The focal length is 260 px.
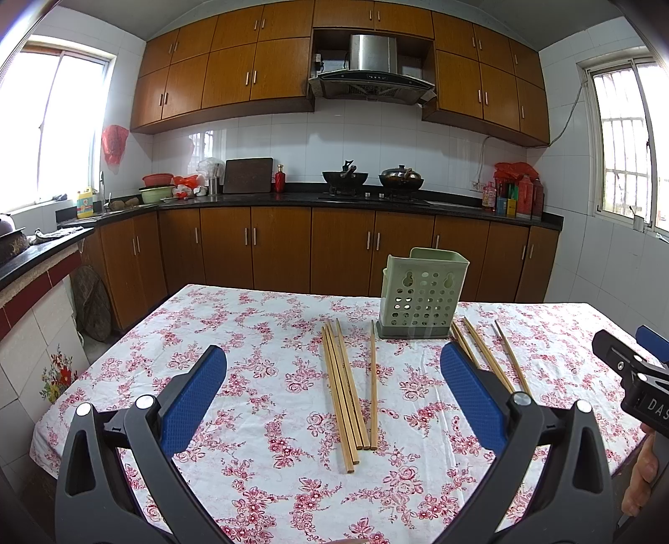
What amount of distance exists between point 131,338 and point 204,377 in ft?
1.260

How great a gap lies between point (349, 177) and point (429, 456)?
5.136 feet

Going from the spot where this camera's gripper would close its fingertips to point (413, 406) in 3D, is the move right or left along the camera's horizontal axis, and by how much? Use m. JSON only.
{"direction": "right", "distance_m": 0.095}

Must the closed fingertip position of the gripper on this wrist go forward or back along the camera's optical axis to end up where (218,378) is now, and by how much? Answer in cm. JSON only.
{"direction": "back", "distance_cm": 3.0}

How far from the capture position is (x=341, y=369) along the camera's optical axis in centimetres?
32.6

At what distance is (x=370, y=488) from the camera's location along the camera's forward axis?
168 mm

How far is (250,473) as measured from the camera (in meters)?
0.174

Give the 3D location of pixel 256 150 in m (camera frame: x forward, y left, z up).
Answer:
(1.885, 0.637, 0.995)

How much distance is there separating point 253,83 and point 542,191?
7.777ft

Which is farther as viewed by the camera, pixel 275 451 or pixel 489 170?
pixel 489 170

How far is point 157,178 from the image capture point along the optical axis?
5.440 feet

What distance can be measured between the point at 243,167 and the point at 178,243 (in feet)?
2.601

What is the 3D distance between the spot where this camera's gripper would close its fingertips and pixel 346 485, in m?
0.162

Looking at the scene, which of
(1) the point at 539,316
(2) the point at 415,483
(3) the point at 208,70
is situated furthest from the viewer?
(3) the point at 208,70

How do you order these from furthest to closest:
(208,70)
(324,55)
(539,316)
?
(324,55) → (208,70) → (539,316)

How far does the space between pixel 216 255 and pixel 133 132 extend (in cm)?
151.6

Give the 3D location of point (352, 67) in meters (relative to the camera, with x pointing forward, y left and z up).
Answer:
(1.392, -0.133, 1.434)

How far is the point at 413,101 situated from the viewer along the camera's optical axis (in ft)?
5.314

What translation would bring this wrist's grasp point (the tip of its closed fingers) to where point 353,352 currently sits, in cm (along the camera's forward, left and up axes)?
(24.4, -3.0, -8.6)

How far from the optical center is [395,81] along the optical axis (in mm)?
1305

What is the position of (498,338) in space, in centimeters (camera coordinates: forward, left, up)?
(40.2, -31.0, -12.6)

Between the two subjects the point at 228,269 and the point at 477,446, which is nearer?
the point at 477,446

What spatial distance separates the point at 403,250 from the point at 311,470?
4.803ft

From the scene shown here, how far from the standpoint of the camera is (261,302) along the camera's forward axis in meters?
0.502

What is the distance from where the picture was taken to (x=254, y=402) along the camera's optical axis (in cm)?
26.4

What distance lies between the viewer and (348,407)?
265mm
